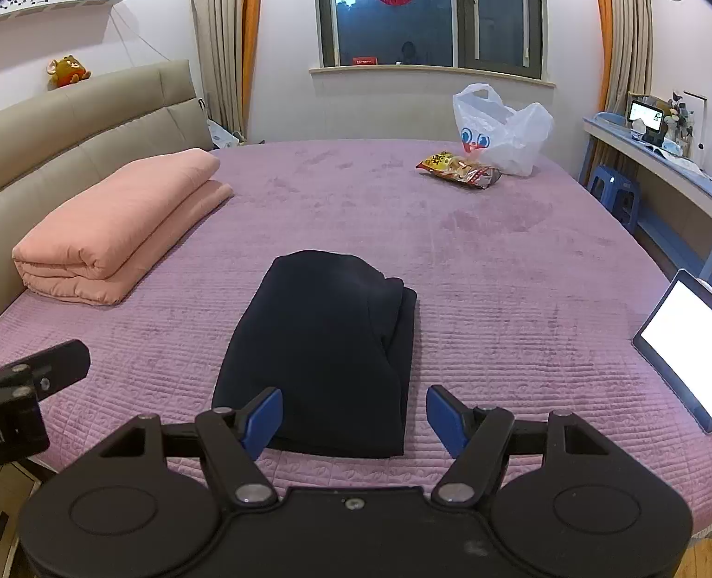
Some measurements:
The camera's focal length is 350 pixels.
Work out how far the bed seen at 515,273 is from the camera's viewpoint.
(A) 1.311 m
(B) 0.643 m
(B) 0.643 m

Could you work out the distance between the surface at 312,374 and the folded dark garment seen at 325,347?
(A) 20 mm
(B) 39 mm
(B) 39 mm

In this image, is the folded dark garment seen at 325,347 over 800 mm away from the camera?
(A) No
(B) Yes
(A) No

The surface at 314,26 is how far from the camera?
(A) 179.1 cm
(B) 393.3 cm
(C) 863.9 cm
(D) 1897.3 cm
(A) 179.1 cm

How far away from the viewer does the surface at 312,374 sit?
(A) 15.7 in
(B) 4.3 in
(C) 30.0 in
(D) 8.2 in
(A) 15.7 in

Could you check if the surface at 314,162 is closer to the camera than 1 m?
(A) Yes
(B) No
(B) No

